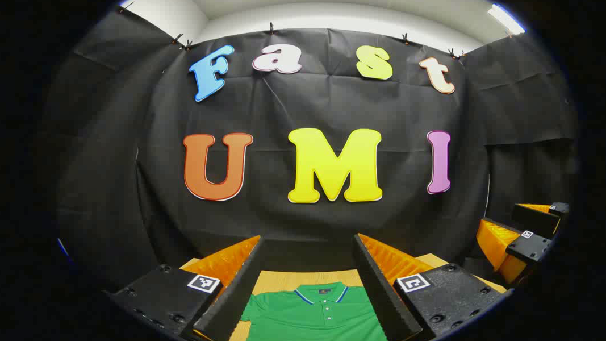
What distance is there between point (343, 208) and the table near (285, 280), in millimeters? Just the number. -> 363
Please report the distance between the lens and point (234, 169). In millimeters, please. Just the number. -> 604
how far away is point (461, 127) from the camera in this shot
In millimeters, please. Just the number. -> 547
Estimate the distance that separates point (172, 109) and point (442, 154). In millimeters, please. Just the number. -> 1163
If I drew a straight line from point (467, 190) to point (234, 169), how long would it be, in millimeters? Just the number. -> 978
